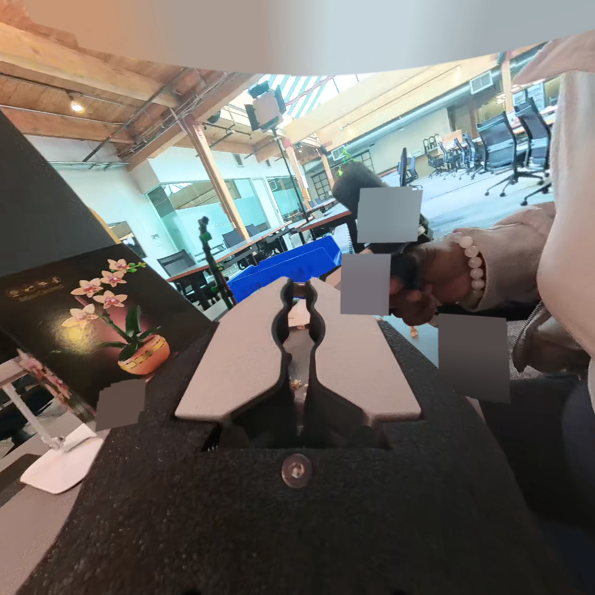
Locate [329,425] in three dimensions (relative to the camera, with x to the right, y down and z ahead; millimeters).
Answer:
(9, 38, 74)

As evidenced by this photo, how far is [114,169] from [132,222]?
1.04 metres

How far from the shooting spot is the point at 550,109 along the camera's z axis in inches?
113.21

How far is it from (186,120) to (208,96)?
576 mm

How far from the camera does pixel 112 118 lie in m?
4.30

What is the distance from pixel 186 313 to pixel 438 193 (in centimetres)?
533.7

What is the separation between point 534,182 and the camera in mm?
3262

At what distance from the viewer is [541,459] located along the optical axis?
0.25 m

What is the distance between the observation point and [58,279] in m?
0.33

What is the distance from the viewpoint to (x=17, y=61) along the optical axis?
2.43 m

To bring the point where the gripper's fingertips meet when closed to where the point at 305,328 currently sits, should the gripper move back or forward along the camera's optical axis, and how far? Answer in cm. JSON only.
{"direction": "forward", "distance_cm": 32.0}

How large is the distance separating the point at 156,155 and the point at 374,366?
20.596 feet

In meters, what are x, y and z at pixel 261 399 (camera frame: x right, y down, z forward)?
(-0.010, 0.028, 0.068)

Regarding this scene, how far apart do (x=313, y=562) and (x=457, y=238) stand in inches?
10.97

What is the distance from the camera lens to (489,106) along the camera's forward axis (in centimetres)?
483.1

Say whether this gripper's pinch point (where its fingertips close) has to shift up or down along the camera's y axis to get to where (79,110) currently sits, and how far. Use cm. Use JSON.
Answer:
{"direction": "up", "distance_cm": 267.7}

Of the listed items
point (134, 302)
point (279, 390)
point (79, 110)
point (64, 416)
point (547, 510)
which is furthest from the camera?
point (79, 110)

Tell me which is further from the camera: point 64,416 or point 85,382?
point 64,416

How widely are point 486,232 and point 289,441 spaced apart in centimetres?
28.0

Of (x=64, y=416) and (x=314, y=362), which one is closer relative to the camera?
(x=314, y=362)

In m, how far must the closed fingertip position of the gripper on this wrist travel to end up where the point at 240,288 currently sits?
0.51

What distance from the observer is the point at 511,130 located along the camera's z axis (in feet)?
9.48

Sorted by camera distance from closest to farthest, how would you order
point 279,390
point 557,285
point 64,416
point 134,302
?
point 279,390 < point 557,285 < point 134,302 < point 64,416

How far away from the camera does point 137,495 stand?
0.153 feet

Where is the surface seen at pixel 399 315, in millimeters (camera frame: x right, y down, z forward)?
(100, 18, 244)

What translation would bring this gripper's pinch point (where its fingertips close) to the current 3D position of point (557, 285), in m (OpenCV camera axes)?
(0.196, 0.000, 0.044)

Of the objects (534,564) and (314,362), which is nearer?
(534,564)
